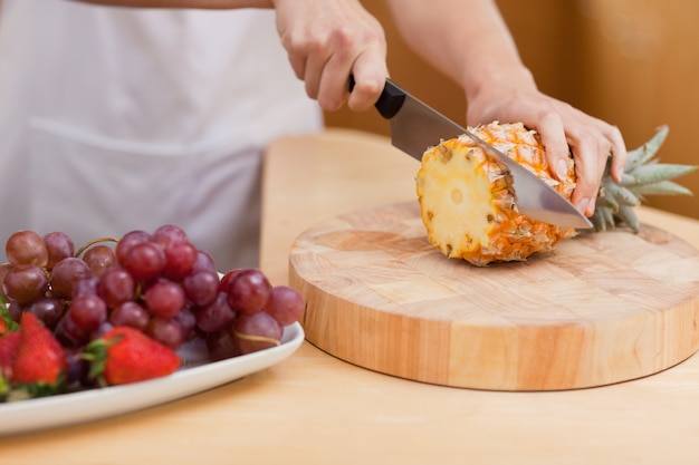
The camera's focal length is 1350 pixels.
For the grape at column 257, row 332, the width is 20 mm.
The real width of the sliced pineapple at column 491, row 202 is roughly 87 mm.
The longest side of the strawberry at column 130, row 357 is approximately 48 mm.
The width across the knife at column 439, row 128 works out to 43 mm.
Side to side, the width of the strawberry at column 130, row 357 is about 28 mm.
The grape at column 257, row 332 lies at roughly 740 mm from the camera.
